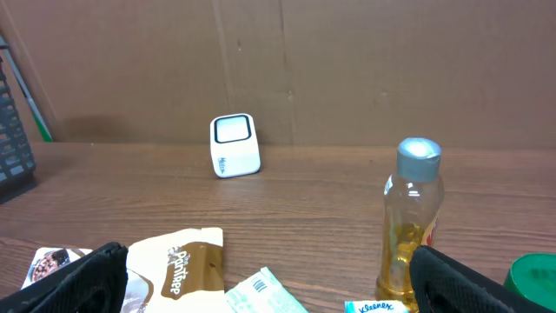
### Looking down from my wrist, is the barcode off to my left? (Y/N)
Y.

### In the picture from the camera on the wrist, what's the up/down difference between the barcode and the gripper's direction line (centimeters)? Leave out the unit. Positive means down.
17.0

### Forward distance along the gripper's pointing direction, fingertips to the barcode (centimeters)? Leave out the unit.
13.4

